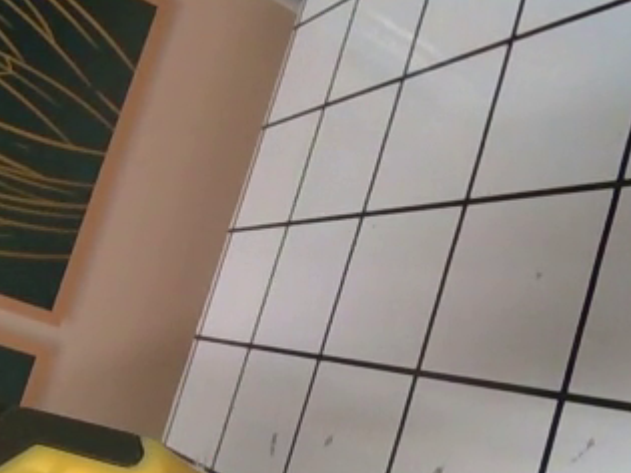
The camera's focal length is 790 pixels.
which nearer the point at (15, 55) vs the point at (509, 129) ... The point at (509, 129)
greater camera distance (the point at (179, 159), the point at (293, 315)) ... The point at (179, 159)
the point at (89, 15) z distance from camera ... 74 centimeters
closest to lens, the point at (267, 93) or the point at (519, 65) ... The point at (519, 65)
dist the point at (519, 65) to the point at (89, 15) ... 44 centimeters
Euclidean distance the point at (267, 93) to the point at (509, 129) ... 42 centimeters
